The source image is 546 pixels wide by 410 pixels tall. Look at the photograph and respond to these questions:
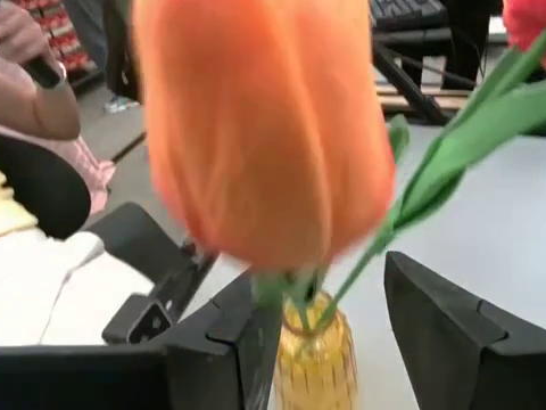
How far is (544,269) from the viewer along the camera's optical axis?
1.098 ft

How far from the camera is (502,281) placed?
1.090 ft

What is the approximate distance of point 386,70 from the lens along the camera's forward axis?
1.883 ft

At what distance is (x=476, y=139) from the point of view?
11.1 centimetres

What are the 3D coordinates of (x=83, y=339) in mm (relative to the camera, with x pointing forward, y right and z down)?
(405, -201, 144)

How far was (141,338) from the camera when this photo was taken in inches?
11.95

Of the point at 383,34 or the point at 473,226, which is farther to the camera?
the point at 383,34

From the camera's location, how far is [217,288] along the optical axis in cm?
38.0

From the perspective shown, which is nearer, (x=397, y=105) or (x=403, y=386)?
(x=403, y=386)

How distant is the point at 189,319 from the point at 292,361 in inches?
6.90

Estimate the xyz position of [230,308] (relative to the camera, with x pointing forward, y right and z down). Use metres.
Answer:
(0.071, -0.008, 0.020)

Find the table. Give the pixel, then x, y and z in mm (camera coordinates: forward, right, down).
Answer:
[522,228], at (378, 271, 25)

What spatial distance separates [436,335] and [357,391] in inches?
9.50

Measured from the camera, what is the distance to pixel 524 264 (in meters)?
0.34

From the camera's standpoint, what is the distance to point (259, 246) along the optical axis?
0.07 metres

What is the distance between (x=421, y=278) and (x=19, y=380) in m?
0.07

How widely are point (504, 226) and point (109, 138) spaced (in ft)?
9.25

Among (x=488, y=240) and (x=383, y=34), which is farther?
(x=383, y=34)
